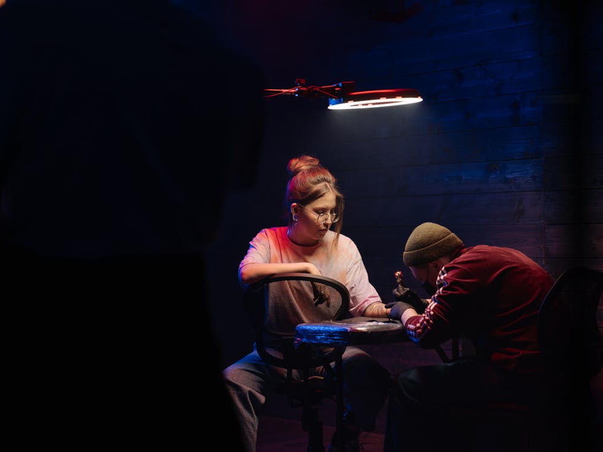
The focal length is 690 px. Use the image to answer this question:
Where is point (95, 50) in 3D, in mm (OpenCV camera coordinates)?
(-214, -182, 717)

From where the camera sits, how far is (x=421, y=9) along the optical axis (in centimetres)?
404

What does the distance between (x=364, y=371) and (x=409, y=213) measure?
1369 millimetres

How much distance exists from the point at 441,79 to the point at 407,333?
77.6 inches

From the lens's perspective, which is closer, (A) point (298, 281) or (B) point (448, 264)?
(B) point (448, 264)

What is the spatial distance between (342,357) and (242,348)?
1.94 m

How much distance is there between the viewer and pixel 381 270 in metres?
4.24

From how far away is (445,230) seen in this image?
2.76 m

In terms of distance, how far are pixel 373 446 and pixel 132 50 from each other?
11.7ft

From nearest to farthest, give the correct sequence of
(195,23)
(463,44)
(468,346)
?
(195,23)
(468,346)
(463,44)

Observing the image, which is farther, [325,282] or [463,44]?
[463,44]

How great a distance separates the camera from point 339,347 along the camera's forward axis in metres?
2.62

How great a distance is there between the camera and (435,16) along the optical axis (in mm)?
4007

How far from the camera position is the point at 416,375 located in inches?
99.5

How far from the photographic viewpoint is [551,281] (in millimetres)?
2453

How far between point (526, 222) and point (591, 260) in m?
0.39

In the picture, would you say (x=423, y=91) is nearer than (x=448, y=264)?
No

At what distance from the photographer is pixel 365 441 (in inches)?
160

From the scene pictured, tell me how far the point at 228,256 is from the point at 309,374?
6.19ft

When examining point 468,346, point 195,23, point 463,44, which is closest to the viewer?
point 195,23

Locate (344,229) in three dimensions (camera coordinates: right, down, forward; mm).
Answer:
(274, 21, 4373)

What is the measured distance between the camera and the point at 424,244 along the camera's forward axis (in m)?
2.76

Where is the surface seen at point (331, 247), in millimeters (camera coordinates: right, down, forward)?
(155, 109, 3507)
